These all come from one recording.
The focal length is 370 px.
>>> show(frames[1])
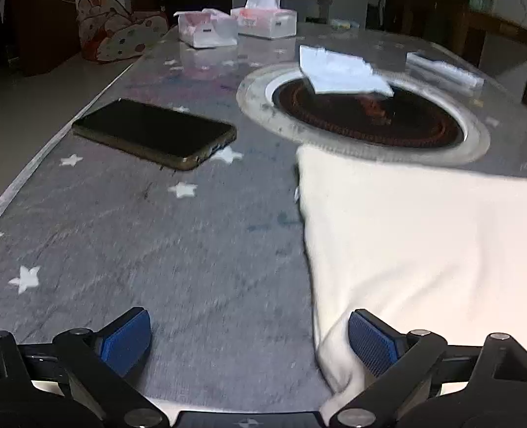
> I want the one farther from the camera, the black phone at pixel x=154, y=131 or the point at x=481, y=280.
The black phone at pixel x=154, y=131 lies farther out.
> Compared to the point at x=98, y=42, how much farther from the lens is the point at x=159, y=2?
87.8 centimeters.
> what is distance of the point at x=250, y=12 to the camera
Close to 68.3 centimeters.
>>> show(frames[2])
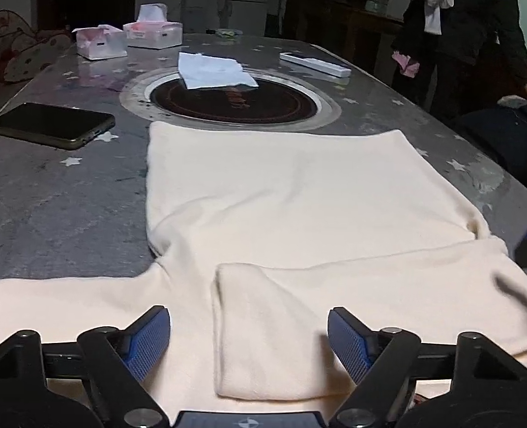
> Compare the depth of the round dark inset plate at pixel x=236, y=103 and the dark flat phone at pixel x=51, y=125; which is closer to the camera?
The dark flat phone is nearer.
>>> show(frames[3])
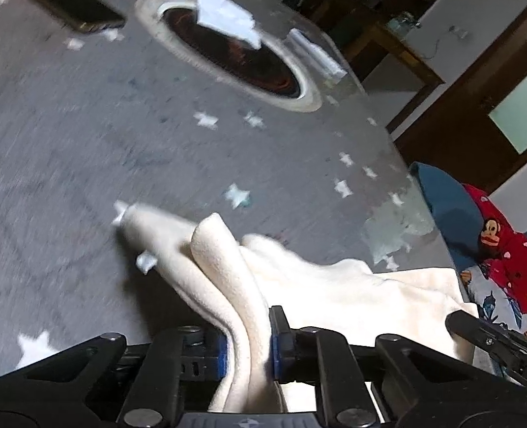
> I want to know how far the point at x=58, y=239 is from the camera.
Approximately 17.1 centimeters.
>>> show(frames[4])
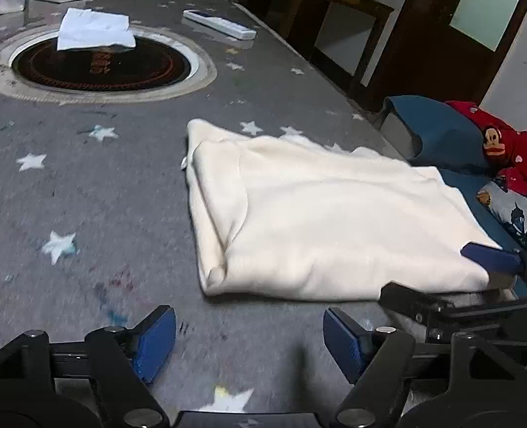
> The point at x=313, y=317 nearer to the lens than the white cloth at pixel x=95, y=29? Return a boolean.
true
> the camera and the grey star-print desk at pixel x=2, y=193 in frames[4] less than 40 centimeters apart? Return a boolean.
true
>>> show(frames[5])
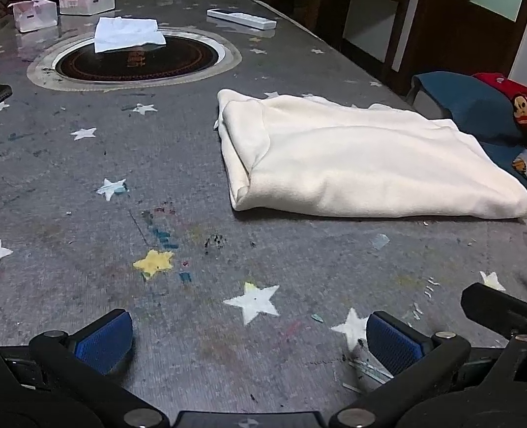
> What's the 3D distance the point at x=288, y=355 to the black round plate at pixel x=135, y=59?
About 45.5 centimeters, straight-line.
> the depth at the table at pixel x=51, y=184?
It's about 23.6 centimeters away.
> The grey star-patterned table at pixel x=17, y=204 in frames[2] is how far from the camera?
Approximately 24.2 centimeters.
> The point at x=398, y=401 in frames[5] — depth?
The depth is 6.5 centimeters.
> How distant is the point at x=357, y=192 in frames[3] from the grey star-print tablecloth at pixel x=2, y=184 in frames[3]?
35.9 centimeters
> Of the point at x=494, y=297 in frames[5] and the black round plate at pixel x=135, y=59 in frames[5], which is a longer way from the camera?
The more distant is the black round plate at pixel x=135, y=59 in frames[5].
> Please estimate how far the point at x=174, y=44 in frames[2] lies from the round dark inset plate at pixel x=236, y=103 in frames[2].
About 40.3 centimeters apart.
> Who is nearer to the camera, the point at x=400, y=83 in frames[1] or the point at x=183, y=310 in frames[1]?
The point at x=183, y=310 in frames[1] is closer.
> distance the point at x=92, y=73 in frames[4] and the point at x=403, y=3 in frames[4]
About 236.4 centimeters.
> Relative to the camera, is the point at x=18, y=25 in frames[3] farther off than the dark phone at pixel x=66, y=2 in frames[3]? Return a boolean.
false
